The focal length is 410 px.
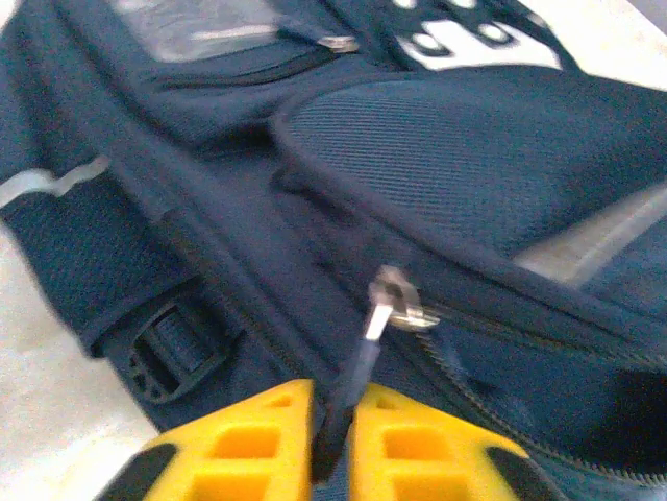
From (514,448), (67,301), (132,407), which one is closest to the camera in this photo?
(514,448)

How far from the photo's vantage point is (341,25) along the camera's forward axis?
225 mm

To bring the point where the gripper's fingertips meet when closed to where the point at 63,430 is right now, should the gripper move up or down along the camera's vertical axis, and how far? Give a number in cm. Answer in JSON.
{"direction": "down", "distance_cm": 5.2}

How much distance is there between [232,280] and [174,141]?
6.5 cm

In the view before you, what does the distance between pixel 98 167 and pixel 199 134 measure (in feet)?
0.19

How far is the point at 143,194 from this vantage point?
14.4 centimetres

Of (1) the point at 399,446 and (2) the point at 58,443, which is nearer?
(1) the point at 399,446

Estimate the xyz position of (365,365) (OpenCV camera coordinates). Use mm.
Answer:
(8, 22, 80)

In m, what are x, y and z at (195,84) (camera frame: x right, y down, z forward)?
(-0.056, -0.072, 0.172)

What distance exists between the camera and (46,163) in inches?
7.16

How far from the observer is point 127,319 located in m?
0.17

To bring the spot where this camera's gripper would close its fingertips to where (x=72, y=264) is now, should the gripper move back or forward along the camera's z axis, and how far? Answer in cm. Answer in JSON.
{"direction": "forward", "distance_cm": 7.2}

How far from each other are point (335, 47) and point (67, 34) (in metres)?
0.12

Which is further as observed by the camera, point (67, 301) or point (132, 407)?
point (132, 407)

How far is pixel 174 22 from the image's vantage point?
0.20m

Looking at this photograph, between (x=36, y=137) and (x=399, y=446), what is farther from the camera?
(x=36, y=137)

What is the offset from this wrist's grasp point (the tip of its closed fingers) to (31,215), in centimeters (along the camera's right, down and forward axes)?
(-12.5, -5.0, 7.6)

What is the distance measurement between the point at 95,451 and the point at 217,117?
0.17 m

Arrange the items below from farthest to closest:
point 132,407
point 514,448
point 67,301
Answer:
point 132,407 → point 67,301 → point 514,448

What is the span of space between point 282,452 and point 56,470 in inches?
7.53

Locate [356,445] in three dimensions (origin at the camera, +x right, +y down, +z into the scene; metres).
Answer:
(0.005, 0.031, 0.067)

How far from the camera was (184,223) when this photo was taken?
0.446 ft

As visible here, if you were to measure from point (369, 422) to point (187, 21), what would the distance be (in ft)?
0.70

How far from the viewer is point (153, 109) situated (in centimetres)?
15.8

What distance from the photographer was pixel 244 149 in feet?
0.54

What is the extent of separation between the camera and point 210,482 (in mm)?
59

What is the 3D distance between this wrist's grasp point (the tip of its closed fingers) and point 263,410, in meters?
0.02
